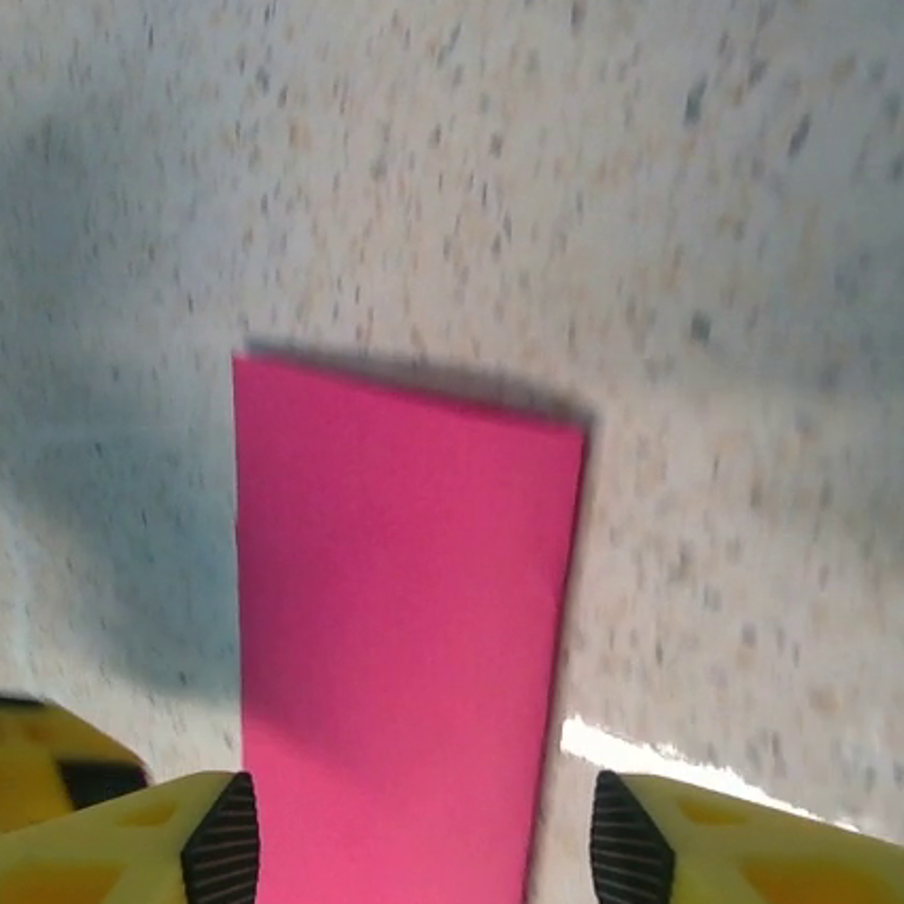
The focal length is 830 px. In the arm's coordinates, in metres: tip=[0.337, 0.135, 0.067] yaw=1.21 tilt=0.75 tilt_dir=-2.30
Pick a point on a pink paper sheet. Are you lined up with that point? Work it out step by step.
Pink paper sheet: pixel (406, 520)
Going straight down, the gripper lands at: (667, 648)
Gap right in the picture ≈ -0.057 m
Gap up in the picture ≈ 0.014 m
Picture right, in the arm's axes = (cos(yaw), sin(yaw)) = (cos(1.21), sin(1.21)) = (0.353, 0.936)
Picture up, in the arm's axes = (-sin(yaw), cos(yaw)) = (-0.936, 0.353)
Move = gap right * picture right + gap up * picture up = -0.057 * (0.353, 0.936) + 0.014 * (-0.936, 0.353) = (-0.033, -0.048) m
Goal = tip + move = (0.337, 0.135) + (-0.033, -0.048) = (0.304, 0.087) m
Distance to move = sqrt((-0.033)^2 + (-0.048)^2) = 0.058 m
Lined up (within 0.02 m)? 0.058 >= 0.02, so no
